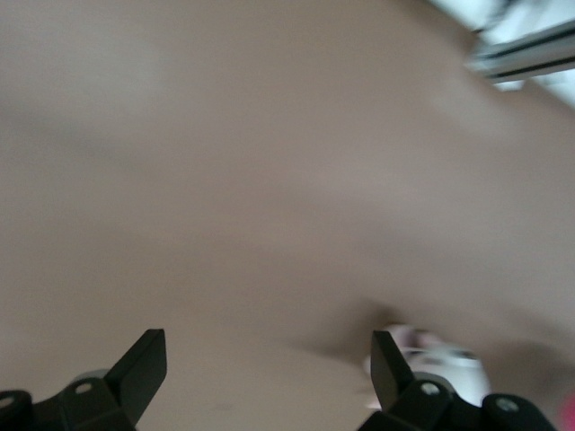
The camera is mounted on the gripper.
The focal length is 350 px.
1. How far into the scene is the spot at pixel column 252, row 400, counting from the camera?
569 millimeters.
2. How far are the spot at pixel column 243, row 232 and the spot at pixel column 252, row 400 from each other?
289 millimeters.
3. Depth estimate for the spot at pixel column 243, row 232, please.
501 millimeters.
4. Quick check: how far is the spot at pixel column 390, row 296 from the spot at pixel column 510, row 34?
421 millimeters.
5. What depth would a depth sensor at the camera report for the spot at pixel column 516, row 265?
586 millimeters.
6. Tell me the distance from the viewpoint to the spot at pixel column 390, row 296.
562 millimeters.
7. What distance separates the spot at pixel column 510, row 34 from the camera?
488 millimeters.
